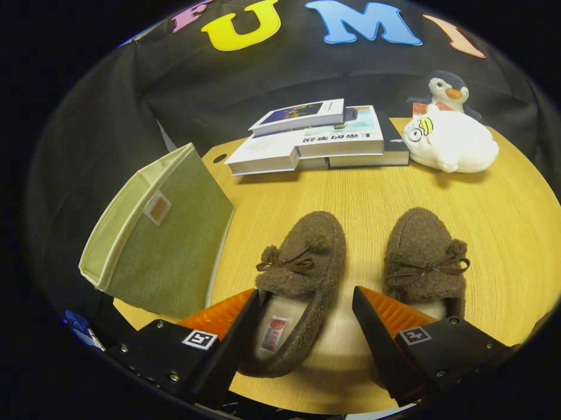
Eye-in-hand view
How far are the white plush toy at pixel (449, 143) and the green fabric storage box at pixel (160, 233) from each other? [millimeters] The distance is about 456 mm.
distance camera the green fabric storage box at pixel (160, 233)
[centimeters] I'd say 21.3 cm.
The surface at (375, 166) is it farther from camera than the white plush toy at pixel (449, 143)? yes
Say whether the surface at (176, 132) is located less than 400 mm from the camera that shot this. no
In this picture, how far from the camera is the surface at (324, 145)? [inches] It's 12.8 in away.
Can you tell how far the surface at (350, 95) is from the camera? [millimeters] 536 mm from the camera.
